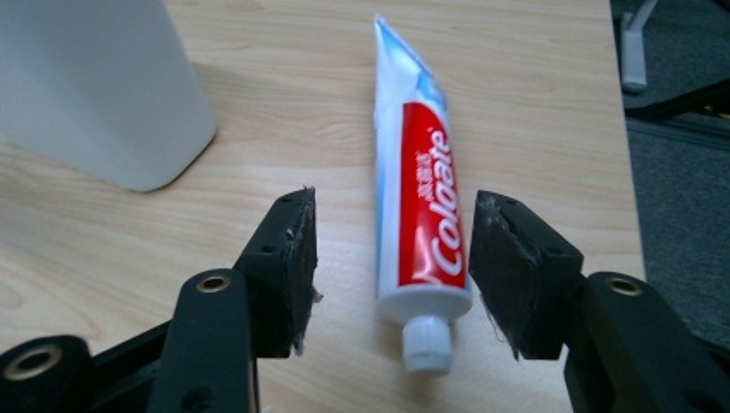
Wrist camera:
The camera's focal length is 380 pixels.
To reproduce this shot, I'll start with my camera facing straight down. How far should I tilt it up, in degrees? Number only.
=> 36
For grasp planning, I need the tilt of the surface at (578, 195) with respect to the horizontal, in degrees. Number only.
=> 0
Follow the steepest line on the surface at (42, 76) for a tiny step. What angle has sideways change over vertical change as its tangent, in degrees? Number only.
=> 3
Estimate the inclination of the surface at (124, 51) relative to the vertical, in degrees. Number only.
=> 4
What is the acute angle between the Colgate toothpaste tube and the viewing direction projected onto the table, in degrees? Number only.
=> 5
